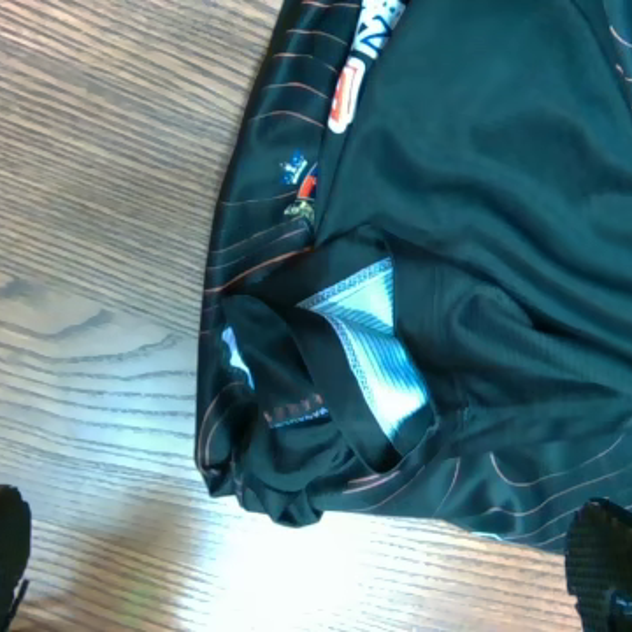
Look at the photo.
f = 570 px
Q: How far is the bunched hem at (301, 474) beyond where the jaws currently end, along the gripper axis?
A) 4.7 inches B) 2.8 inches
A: A)
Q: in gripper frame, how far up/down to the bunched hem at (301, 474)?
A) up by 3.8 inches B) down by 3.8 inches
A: B)
